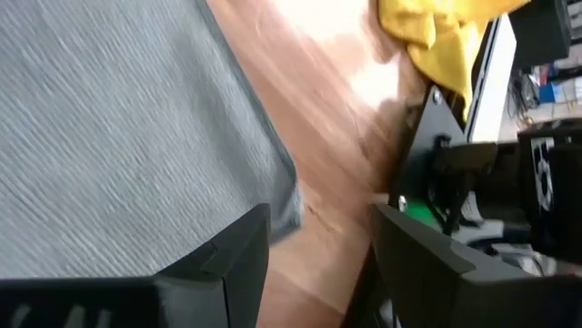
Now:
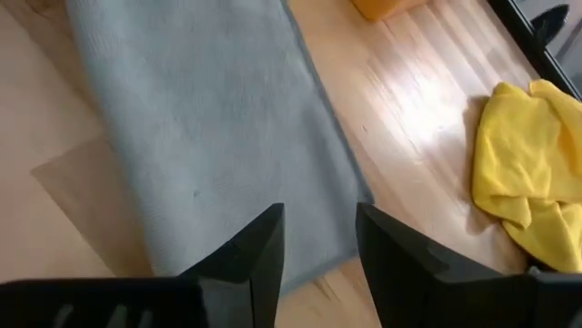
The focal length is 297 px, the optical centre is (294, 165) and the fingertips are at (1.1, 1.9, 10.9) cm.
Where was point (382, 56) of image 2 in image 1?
out of view
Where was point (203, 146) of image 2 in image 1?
out of view
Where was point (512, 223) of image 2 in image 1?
[417, 45]
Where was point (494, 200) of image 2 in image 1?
[400, 20]
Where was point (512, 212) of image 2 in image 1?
[418, 31]
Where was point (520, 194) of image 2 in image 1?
[426, 9]
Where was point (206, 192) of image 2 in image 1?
out of view
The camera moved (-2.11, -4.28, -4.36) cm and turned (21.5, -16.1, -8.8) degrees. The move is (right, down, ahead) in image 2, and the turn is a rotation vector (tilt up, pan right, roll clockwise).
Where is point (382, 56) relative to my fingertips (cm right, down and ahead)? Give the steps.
In image 1: out of view, so can't triangulate
Depth: about 28.4 cm
Right of the camera = (x - centre x) * depth / focal length = (382 - 294) * 28.4 / 297 = 8.4 cm
Down from the camera = (y - centre y) * depth / focal length = (56 - 165) * 28.4 / 297 = -10.4 cm
Offset = (right, down, depth) - fingertips = (8.4, -10.4, 28.4) - (1.1, 1.9, 10.9) = (7.3, -12.3, 17.5) cm
Would the fingertips close on that exact spot? no
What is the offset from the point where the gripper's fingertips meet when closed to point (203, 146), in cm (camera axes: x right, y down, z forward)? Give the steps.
In image 1: out of view, so can't triangulate
Depth: about 18.1 cm
Right of the camera = (x - centre x) * depth / focal length = (203 - 294) * 18.1 / 297 = -5.5 cm
Down from the camera = (y - centre y) * depth / focal length = (146 - 165) * 18.1 / 297 = -1.2 cm
Offset = (right, down, depth) - fingertips = (-5.5, -1.2, 18.1) - (1.1, 1.9, 10.9) = (-6.6, -3.1, 7.2) cm
Would the fingertips close on that exact spot? no
